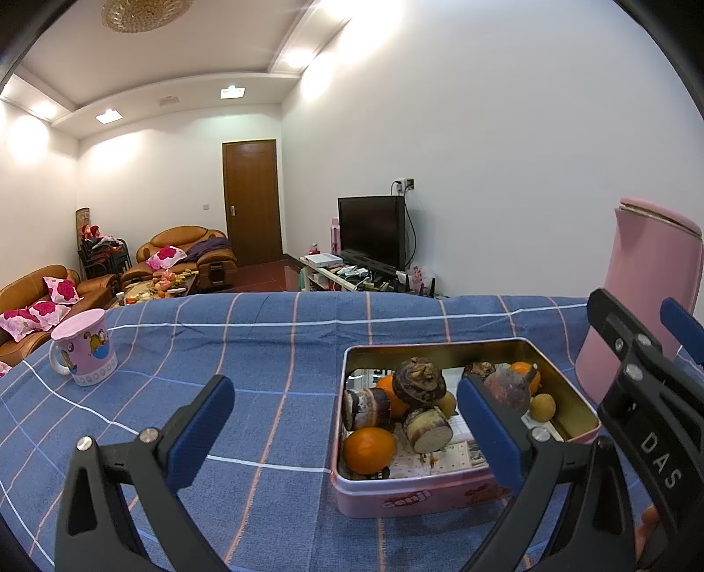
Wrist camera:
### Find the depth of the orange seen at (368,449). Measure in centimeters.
Roughly 15.9 centimeters from the viewpoint.

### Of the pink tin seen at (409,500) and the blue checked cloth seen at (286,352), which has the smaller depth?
Closer: the pink tin

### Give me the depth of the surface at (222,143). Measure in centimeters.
Its depth is about 342.5 centimeters.

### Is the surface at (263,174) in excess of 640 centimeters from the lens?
no

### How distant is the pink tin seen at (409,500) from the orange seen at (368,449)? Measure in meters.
Close to 0.047 meters.

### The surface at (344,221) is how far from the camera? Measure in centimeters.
The depth is 204.0 centimeters.

